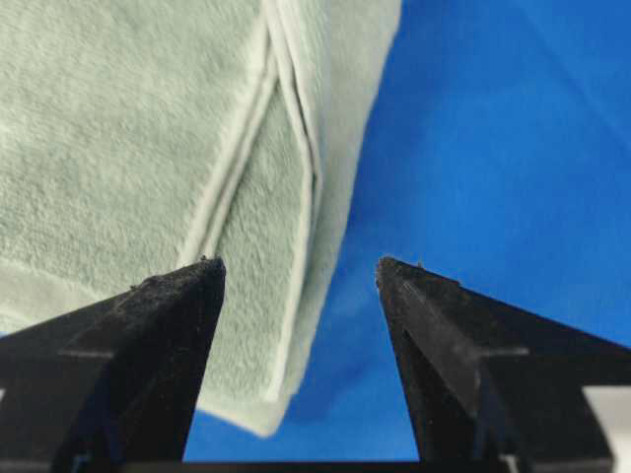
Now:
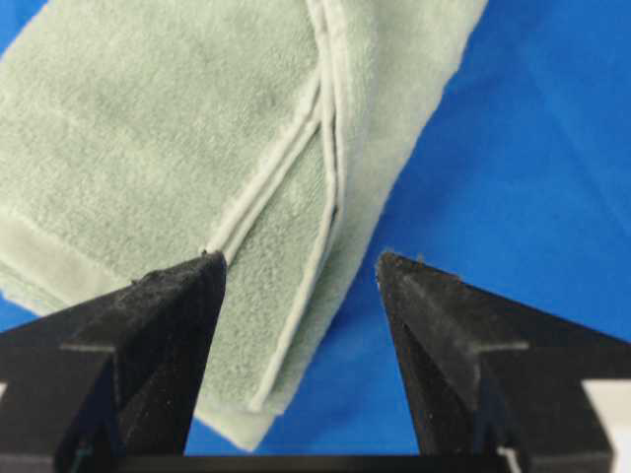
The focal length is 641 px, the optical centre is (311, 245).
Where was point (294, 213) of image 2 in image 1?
[270, 187]
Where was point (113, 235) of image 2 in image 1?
[81, 248]
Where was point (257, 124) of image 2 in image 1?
[209, 94]
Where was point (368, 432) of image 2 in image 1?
[381, 376]
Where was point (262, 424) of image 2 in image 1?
[279, 408]
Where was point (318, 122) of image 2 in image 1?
[276, 79]
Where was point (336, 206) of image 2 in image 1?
[314, 175]
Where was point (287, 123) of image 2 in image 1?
[241, 86]
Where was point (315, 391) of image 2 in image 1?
[321, 347]
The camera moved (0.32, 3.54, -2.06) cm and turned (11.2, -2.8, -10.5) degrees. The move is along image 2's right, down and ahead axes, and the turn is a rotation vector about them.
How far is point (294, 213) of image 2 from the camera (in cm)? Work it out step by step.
Match in image 1: (270, 187)
Lens distortion: small
Without the rotation = (270, 187) rotated by (-11.2, 2.8, 10.5) degrees = (301, 308)
Parallax in y = 308 − 213 = 95 px
Pixels from centre = 308 − 245 = 63 px
Depth = (focal length × move down − pixels from centre × move ahead) / parallax = (641 × 3.54 − 63 × (-2.06)) / 95 = (2269.14 − (-129.78)) / 95 = 2398.92 / 95 = 25.3 cm
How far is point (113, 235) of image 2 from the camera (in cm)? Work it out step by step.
Match in image 1: (81, 248)
Lens distortion: small
Without the rotation = (81, 248) rotated by (-11.2, 2.8, 10.5) degrees = (105, 334)
Parallax in y = 334 − 235 = 99 px
Pixels from centre = 334 − 245 = 89 px
Depth = (focal length × move down − pixels from centre × move ahead) / parallax = (641 × 3.54 − 89 × (-2.06)) / 99 = (2269.14 − (-183.34)) / 99 = 2452.48 / 99 = 24.8 cm
